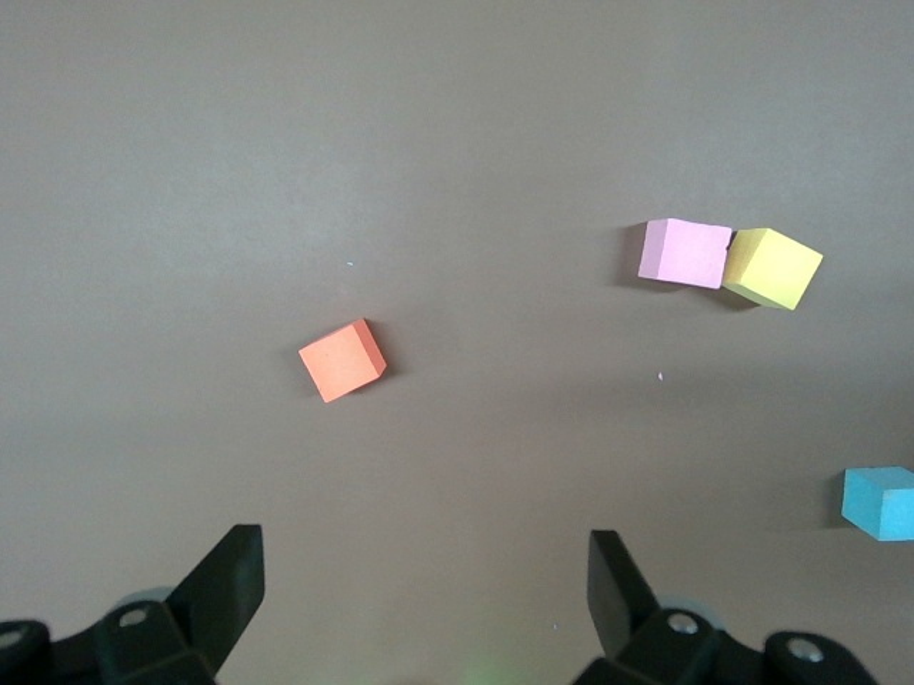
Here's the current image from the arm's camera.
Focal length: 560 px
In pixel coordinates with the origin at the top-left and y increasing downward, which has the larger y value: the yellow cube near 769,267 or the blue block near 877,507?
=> The blue block.
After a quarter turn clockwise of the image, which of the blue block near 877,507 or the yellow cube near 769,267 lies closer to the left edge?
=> The blue block.
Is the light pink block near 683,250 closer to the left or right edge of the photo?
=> Right.
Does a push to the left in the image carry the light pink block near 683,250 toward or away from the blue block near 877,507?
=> Away from.
